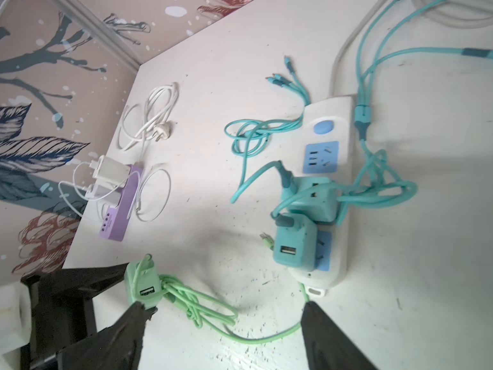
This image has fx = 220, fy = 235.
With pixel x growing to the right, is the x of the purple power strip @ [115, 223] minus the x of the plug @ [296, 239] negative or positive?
Negative

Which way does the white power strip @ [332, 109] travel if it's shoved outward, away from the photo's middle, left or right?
Right

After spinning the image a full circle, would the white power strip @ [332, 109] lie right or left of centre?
Right

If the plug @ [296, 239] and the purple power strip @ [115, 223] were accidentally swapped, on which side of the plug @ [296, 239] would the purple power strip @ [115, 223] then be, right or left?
Right

